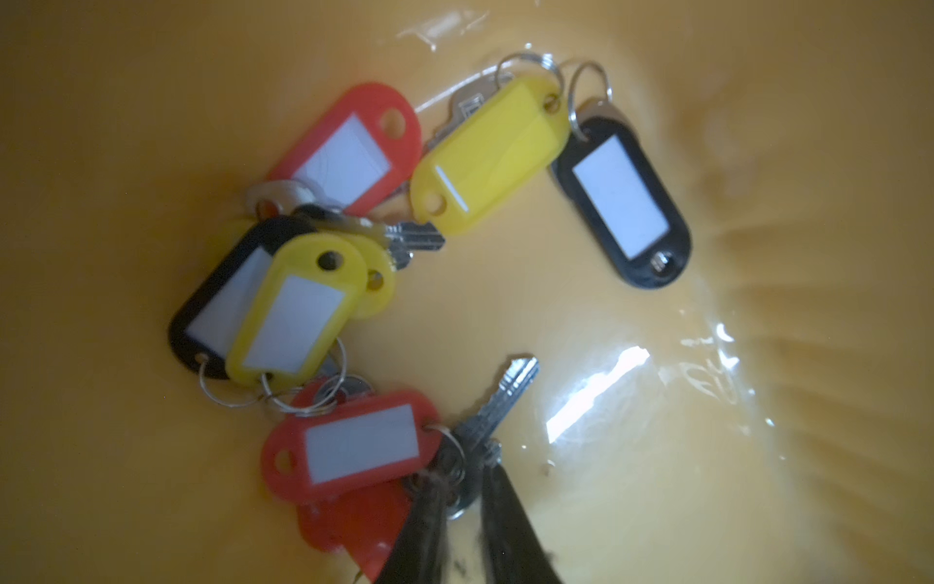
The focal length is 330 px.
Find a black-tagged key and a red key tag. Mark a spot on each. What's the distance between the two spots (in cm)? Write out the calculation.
Black-tagged key: pixel (209, 317), depth ≈ 8.3 cm
Red key tag: pixel (355, 156), depth ≈ 8.0 cm
Difference across the image ≈ 5.3 cm
Depth difference = 8.3 - 8.0 = 0.3 cm
Total distance = √(difference across the image² + depth difference²) = √(5.3² + 0.3²) = 5.3 cm
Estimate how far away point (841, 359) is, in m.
0.08
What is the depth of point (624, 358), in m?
0.10
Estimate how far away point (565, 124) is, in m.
0.09
